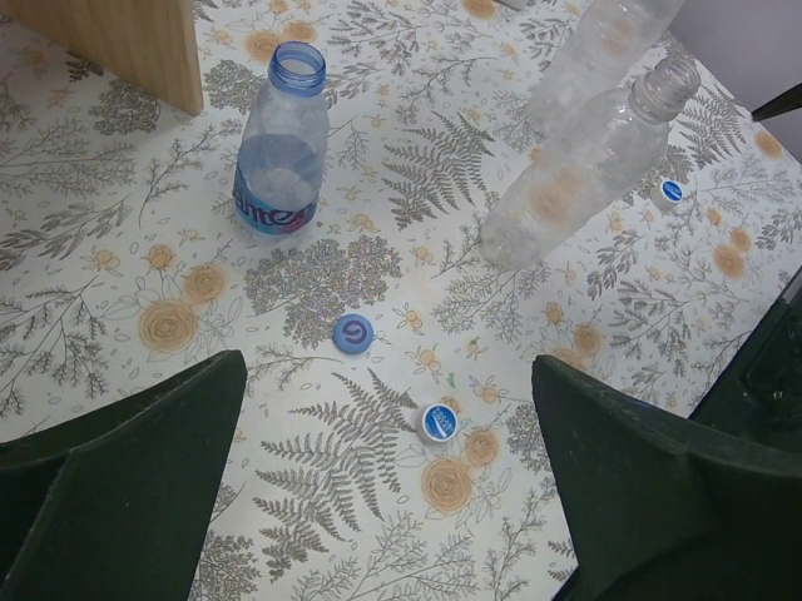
To come at the labelled bottle @ <285, 137> from its side facing away from the gripper, should you approach it from its left or right, in the camera's view? Answer: left
If the picture loses rows of pixels from its top, does the small round blue plastic cap @ <352, 331> outlast the labelled bottle @ <285, 137>? Answer: yes
If the photo were flipped upside down, which of the small round blue plastic cap @ <352, 331> or the labelled bottle @ <285, 137> would end up nearer the bottom edge? Answer: the labelled bottle
